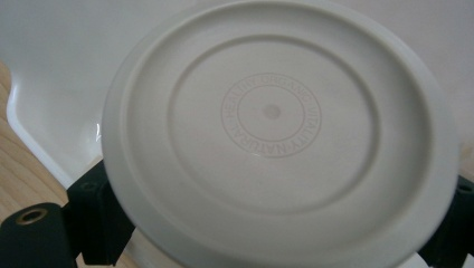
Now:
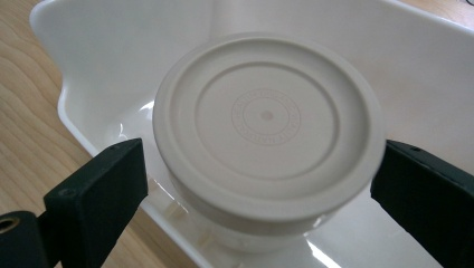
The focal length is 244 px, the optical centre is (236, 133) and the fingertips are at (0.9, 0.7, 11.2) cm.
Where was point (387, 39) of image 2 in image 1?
out of view
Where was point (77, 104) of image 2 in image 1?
[34, 106]
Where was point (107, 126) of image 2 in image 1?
[81, 128]
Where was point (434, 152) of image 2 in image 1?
out of view
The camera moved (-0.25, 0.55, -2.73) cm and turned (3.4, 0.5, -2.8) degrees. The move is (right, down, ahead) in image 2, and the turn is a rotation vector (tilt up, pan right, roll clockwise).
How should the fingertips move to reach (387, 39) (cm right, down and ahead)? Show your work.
Same point in image 1: out of view, so can't triangulate
Estimated depth: about 13.1 cm
Right of the camera = (x - centre x) * depth / focal length = (387 - 236) * 13.1 / 244 = 8.1 cm
Down from the camera = (y - centre y) * depth / focal length = (39 - 133) * 13.1 / 244 = -5.0 cm
Offset = (right, down, depth) - fingertips = (8.1, -5.0, 13.1) - (0.9, 0.7, 11.2) = (7.2, -5.7, 1.9) cm
Between the fingers? no
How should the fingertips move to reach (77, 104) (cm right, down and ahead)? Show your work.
Same point in image 1: (34, 106)
Lens distortion: small
Without the rotation = (34, 106) rotated by (-3.4, -0.5, 2.8) degrees = (33, 111)
Parallax in x = 33 - 77 = -44 px
Pixels from centre = 33 - 236 = -203 px
Depth = (focal length * move right - pixels from centre * move ahead) / parallax = (244 * (-0.25) - (-203) * (-2.73)) / (-44) = (-61 - 554.19) / (-44) = -615.19 / (-44) = 14.0 cm
Right of the camera = (x - centre x) * depth / focal length = (77 - 236) * 14.0 / 244 = -9.1 cm
Down from the camera = (y - centre y) * depth / focal length = (104 - 133) * 14.0 / 244 = -1.7 cm
Offset = (right, down, depth) - fingertips = (-9.1, -1.7, 14.0) - (0.9, 0.7, 11.2) = (-10.0, -2.4, 2.8) cm
Between the fingers? no
